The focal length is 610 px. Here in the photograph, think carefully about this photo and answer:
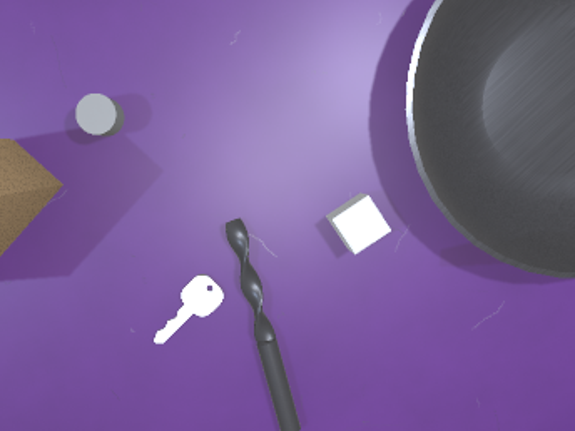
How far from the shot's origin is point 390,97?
0.347m

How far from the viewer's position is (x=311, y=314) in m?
0.354

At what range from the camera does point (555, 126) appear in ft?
1.158

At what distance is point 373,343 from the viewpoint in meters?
0.359

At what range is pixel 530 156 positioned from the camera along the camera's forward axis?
353 mm

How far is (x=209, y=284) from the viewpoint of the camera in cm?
34.3

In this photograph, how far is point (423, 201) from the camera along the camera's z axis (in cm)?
35.4

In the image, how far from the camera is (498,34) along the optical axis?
0.345 metres

